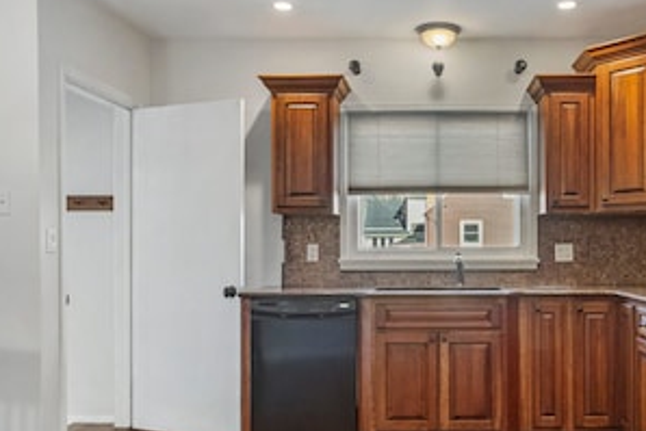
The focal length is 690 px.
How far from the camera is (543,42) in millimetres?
4419

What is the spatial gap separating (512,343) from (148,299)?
87.7 inches

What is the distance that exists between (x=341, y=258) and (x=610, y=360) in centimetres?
183

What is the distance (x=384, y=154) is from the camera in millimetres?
4539

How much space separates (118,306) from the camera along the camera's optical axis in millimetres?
4550

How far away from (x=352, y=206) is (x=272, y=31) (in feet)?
3.98

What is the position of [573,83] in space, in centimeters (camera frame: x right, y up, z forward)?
(150, 79, 396)

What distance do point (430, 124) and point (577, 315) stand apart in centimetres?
161

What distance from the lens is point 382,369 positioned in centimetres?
380

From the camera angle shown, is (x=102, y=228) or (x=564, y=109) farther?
(x=102, y=228)

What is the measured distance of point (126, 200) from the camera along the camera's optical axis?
455 cm

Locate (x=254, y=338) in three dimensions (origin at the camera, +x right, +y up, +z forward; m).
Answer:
(-0.37, -0.71, 4.02)

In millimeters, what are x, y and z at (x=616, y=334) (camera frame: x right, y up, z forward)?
(1627, -660, 3563)

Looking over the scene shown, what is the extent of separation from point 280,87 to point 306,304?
1326 mm

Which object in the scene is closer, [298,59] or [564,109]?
[564,109]

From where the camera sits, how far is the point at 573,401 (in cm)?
359

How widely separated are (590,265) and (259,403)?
2237 millimetres

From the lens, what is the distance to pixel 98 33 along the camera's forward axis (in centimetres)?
417

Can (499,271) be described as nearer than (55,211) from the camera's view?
No

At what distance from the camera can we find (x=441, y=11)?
3994mm

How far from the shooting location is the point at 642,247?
163 inches
